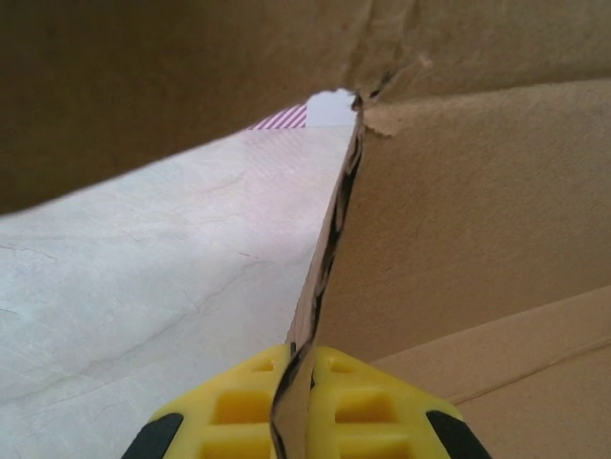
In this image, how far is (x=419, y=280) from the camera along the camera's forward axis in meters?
0.111

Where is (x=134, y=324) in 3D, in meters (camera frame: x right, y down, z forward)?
(-0.111, 0.063, 0.250)

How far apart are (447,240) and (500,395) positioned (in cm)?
18.2

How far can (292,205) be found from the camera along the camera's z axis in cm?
37.8

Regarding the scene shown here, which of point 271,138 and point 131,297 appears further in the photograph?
point 271,138

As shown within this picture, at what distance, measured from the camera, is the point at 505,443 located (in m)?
0.212

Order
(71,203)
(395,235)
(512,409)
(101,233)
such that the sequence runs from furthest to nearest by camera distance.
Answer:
(71,203) > (101,233) > (512,409) > (395,235)

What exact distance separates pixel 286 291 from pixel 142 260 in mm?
119

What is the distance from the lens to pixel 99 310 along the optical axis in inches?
10.10

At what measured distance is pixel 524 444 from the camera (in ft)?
0.706

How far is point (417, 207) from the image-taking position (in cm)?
8.6

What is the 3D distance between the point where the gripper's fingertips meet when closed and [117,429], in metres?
0.158

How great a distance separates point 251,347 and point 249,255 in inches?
3.53

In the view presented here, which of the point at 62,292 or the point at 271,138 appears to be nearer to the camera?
the point at 62,292

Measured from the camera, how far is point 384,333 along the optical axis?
128 mm

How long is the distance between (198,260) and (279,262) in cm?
6.6

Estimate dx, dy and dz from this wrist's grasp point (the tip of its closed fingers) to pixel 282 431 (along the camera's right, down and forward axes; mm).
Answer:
(-4, -5, -36)

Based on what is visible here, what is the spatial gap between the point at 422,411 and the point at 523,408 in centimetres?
22.0

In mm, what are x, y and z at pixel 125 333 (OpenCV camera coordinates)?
(-114, 67, 244)

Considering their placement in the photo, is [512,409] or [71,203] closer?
[512,409]

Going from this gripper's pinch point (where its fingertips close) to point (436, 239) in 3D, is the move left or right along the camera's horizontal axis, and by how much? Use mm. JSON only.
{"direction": "right", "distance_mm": 35}

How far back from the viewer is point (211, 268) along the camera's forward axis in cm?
29.8

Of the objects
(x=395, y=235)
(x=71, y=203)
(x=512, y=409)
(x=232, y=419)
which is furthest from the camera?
(x=71, y=203)

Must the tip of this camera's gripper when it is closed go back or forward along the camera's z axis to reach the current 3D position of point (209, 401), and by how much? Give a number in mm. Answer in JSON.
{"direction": "back", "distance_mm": 27}

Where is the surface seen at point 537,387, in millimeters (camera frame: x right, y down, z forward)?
(152, 100, 238)

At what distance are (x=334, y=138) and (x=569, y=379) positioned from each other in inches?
14.80

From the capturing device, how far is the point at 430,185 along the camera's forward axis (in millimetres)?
82
